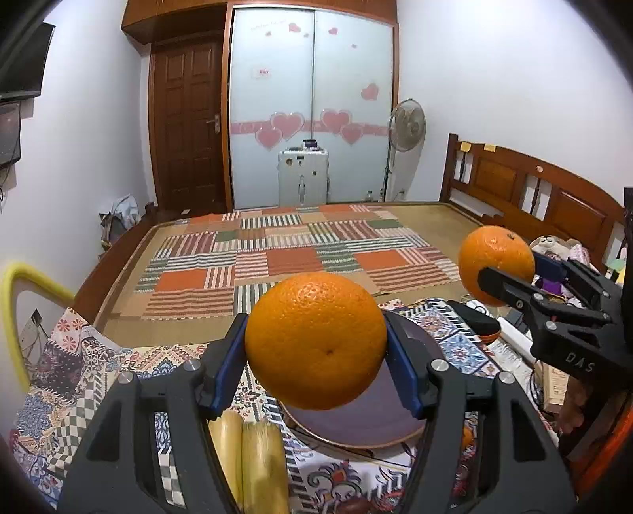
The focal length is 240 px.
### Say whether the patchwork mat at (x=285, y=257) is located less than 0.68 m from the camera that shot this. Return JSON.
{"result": false}

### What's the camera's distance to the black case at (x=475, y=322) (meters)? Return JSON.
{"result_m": 0.419}

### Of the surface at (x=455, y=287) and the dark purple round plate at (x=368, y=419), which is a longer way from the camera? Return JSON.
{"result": "surface at (x=455, y=287)"}

